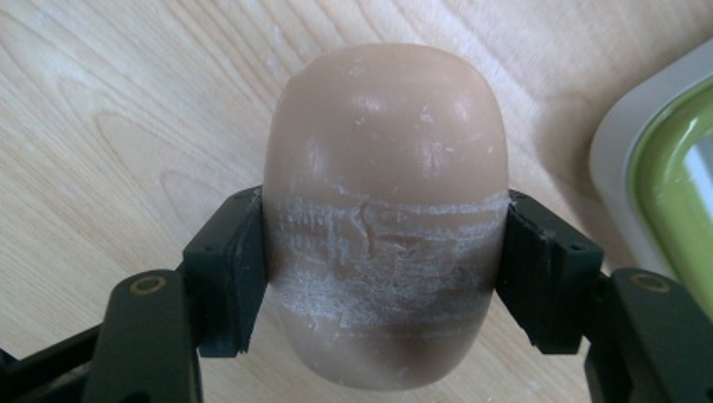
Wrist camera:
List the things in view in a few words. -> Tan rounded object, black gripper jaws, white-and-green item, wood-grain surface
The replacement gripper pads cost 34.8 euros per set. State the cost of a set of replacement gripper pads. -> A set of replacement gripper pads costs 34.8 euros.
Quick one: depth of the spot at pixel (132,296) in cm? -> approx. 6.5 cm
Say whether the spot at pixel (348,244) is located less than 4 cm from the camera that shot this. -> nope
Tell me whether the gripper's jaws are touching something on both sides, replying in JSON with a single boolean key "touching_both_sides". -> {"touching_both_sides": true}
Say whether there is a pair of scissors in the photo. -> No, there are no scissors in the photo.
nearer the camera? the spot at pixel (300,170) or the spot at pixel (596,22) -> the spot at pixel (300,170)
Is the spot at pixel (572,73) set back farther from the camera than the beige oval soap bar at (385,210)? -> yep
